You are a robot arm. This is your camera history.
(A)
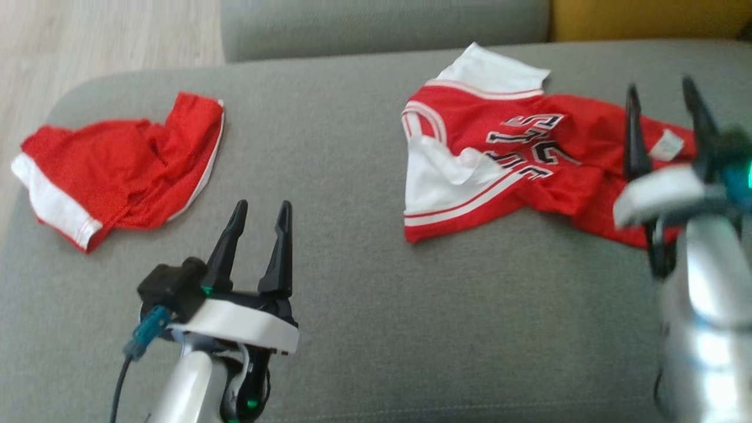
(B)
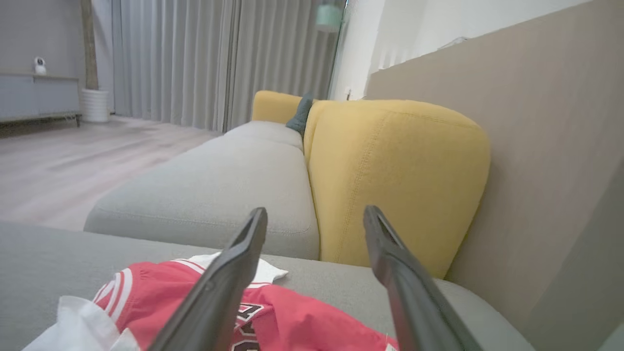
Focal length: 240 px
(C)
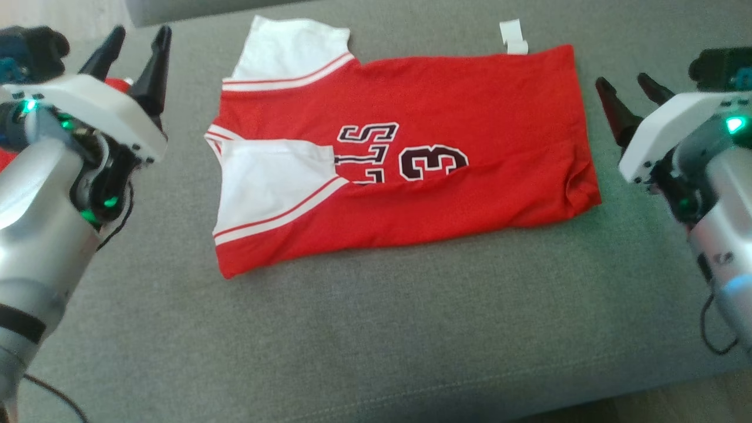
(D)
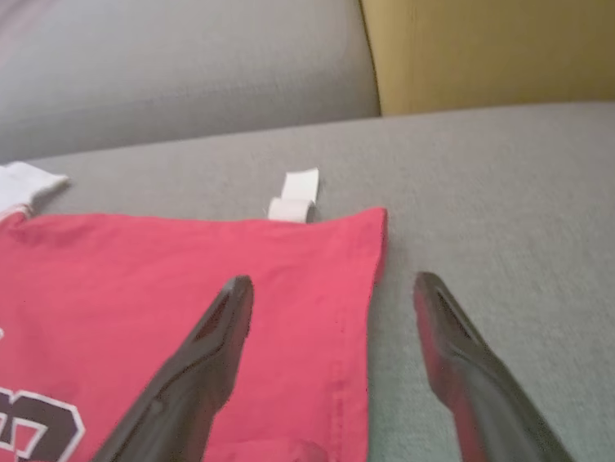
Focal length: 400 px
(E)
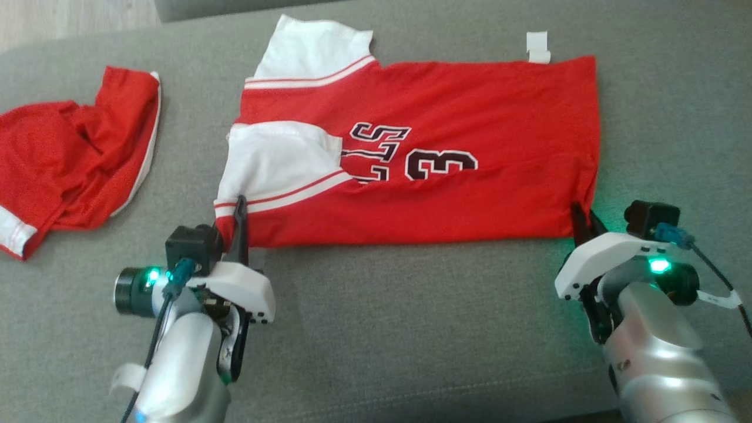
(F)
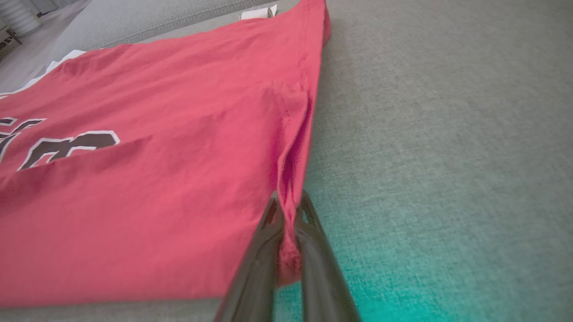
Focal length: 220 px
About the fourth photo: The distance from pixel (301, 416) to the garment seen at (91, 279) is 6 in.
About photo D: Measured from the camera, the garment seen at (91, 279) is 10 in away.
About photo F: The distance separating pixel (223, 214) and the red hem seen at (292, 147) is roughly 2 in.
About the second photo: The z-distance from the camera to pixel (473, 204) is 20 in.
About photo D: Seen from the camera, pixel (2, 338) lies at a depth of 9 in.
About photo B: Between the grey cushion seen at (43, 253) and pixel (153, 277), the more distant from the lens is the grey cushion seen at (43, 253).
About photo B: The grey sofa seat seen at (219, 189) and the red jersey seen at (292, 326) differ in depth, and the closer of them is the red jersey.
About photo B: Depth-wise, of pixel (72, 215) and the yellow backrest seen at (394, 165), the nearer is the yellow backrest seen at (394, 165).
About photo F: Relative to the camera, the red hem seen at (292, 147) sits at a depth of 4 in.
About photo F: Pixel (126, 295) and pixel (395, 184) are 5 in apart.
